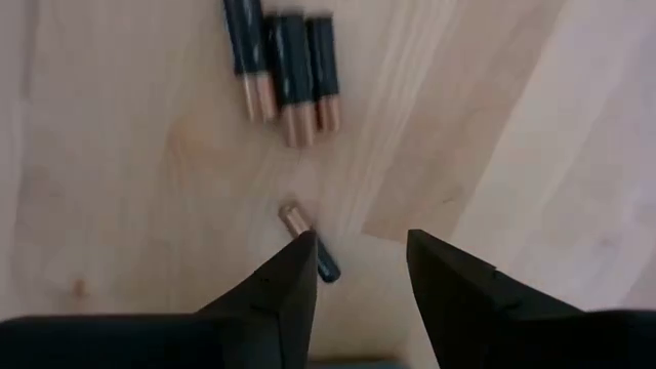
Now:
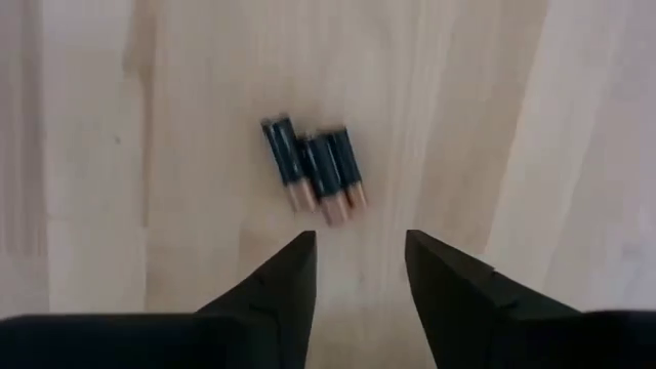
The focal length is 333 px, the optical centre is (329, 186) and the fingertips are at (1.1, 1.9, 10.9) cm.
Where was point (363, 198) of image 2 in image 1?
[337, 119]
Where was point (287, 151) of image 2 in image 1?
[247, 25]
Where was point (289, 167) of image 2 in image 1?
[247, 51]
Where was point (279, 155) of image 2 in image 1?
[235, 28]
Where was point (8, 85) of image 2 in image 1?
out of view
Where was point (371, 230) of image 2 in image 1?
[338, 164]
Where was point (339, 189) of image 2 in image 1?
[309, 98]
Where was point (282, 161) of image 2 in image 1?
[238, 37]
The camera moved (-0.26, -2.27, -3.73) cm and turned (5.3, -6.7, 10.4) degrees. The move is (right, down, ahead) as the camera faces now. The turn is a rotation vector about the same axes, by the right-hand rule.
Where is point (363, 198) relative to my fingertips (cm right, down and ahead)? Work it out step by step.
In image 1: (337, 119)
Lens distortion: small
Without the rotation = (337, 119) rotated by (-5.3, 6.7, -10.4) degrees = (366, 146)
Shift in y = 146 - 198 = -52 px
Pixels from centre = 146 - 186 = -40 px
Depth = (focal length * move down - pixels from centre * move ahead) / shift = (333 * (-2.27) - (-40) * (-3.73)) / (-52) = (-755.91 - 149.2) / (-52) = -905.11 / (-52) = 17.4 cm
Right of the camera = (x - centre x) * depth / focal length = (363 - 329) * 17.4 / 333 = 1.8 cm
Down from the camera = (y - centre y) * depth / focal length = (198 - 186) * 17.4 / 333 = 0.6 cm
Offset = (right, down, depth) - fingertips = (1.8, 0.6, 17.4) - (1.1, 1.9, 10.9) = (0.7, -1.3, 6.5) cm
Between the fingers? no
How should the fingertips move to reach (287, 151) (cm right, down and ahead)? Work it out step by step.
In image 1: (247, 25)
Lens distortion: small
Without the rotation = (247, 25) rotated by (-5.3, 6.7, -10.4) degrees = (266, 78)
Shift in y = 78 - 151 = -73 px
Pixels from centre = 78 - 186 = -108 px
Depth = (focal length * move down - pixels from centre * move ahead) / shift = (333 * (-2.27) - (-108) * (-3.73)) / (-73) = (-755.91 - 402.84) / (-73) = -1158.75 / (-73) = 15.9 cm
Right of the camera = (x - centre x) * depth / focal length = (287 - 329) * 15.9 / 333 = -2.0 cm
Down from the camera = (y - centre y) * depth / focal length = (151 - 186) * 15.9 / 333 = -1.7 cm
Offset = (right, down, depth) - fingertips = (-2.0, -1.7, 15.9) - (1.1, 1.9, 10.9) = (-3.1, -3.6, 5.0) cm
Between the fingers? no
